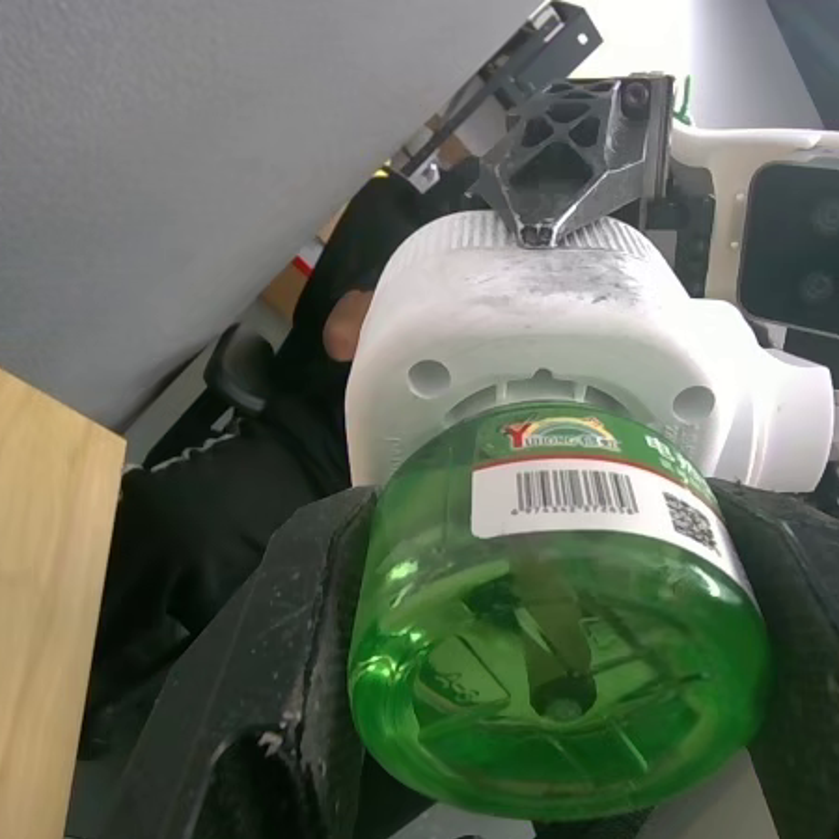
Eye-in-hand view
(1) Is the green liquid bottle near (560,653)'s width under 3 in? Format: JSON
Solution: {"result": true}
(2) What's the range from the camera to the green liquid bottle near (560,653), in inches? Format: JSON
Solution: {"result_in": 2.8}
